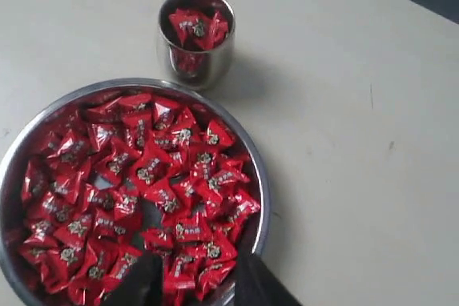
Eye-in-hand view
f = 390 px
side offset the bowl at <7, 212> - 16.1 centimetres to the left
